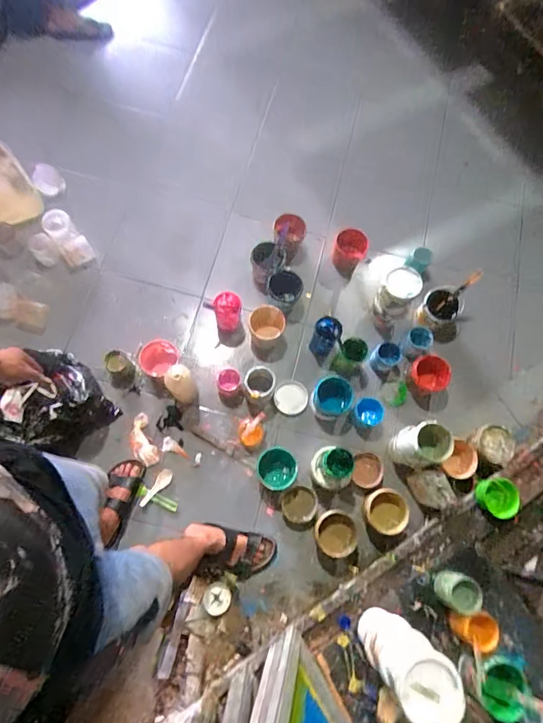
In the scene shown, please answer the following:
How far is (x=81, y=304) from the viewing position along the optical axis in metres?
1.49

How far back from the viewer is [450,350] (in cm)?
152.1

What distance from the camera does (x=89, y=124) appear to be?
1717mm

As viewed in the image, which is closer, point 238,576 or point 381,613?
point 381,613

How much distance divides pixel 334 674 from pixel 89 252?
154.1 cm

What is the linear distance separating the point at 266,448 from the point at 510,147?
1606 millimetres

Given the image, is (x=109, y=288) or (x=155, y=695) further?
(x=109, y=288)

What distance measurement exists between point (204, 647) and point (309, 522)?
0.47 m

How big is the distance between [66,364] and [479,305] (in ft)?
4.81

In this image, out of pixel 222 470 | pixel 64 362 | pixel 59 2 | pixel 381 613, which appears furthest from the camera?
pixel 59 2

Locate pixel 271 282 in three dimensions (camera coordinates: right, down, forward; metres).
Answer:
(0.000, -0.291, 1.531)

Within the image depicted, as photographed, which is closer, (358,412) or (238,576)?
(238,576)

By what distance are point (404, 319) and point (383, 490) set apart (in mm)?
590

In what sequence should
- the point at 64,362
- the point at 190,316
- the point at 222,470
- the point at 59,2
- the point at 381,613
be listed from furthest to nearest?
1. the point at 59,2
2. the point at 190,316
3. the point at 222,470
4. the point at 64,362
5. the point at 381,613

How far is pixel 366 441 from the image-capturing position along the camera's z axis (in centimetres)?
140.7

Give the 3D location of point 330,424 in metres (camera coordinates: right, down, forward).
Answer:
(0.206, 0.220, 1.440)

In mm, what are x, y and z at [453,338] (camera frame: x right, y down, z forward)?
(678, -87, 1540)

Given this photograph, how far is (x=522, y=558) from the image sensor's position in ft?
3.81

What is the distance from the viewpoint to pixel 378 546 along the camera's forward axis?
1278 millimetres

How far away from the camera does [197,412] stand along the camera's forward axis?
1423mm

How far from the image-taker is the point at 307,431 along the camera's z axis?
1427mm

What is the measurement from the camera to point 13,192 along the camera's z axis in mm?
1400

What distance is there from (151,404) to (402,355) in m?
0.88
